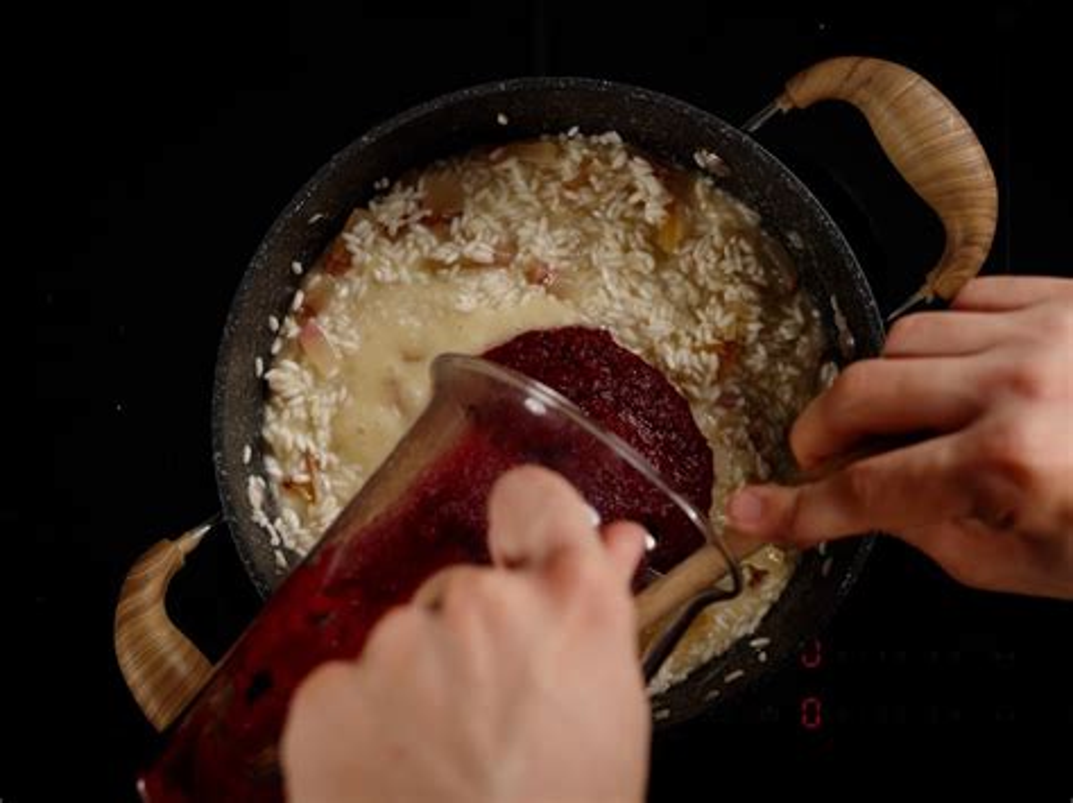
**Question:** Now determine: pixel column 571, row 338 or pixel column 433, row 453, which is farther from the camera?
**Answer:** pixel column 571, row 338

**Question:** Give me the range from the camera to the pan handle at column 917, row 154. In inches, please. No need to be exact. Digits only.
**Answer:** 29

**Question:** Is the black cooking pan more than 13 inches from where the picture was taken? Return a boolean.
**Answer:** true

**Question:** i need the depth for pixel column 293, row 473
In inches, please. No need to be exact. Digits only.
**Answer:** 30

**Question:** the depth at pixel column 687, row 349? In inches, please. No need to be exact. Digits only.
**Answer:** 30

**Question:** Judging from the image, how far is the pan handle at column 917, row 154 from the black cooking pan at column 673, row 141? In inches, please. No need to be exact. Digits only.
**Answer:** 4

